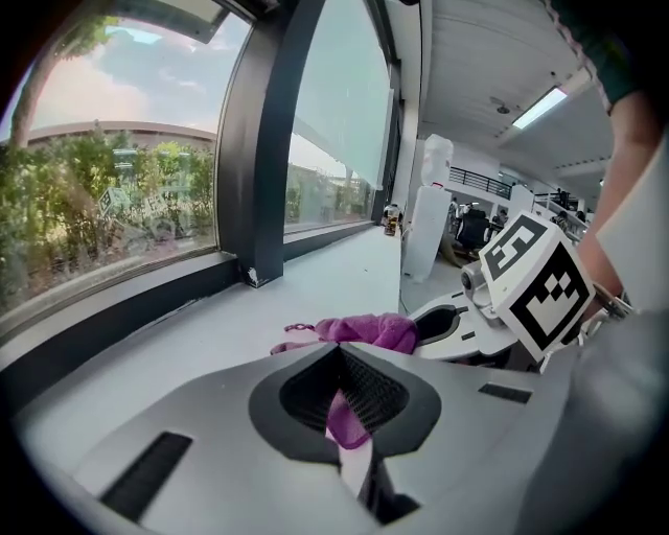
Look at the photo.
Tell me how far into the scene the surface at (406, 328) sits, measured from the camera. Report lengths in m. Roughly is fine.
0.14 m
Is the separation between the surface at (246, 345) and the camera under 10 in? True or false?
true
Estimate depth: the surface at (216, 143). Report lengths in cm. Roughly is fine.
21 cm
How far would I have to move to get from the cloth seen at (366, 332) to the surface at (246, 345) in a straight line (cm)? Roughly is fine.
14 cm
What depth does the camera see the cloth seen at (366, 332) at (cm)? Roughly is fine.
15 cm
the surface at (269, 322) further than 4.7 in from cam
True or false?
true
